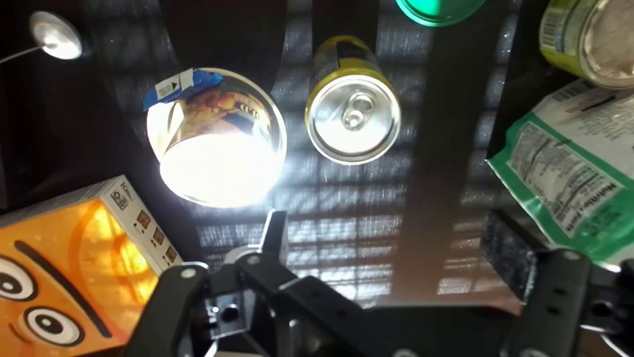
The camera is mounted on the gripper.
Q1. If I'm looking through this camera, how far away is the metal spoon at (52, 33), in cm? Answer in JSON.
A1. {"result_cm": 28.9}

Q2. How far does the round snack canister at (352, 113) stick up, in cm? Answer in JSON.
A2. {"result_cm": 12.6}

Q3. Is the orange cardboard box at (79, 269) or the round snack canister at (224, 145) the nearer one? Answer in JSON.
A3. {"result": "round snack canister"}

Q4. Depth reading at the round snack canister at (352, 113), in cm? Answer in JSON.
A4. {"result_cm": 21.9}

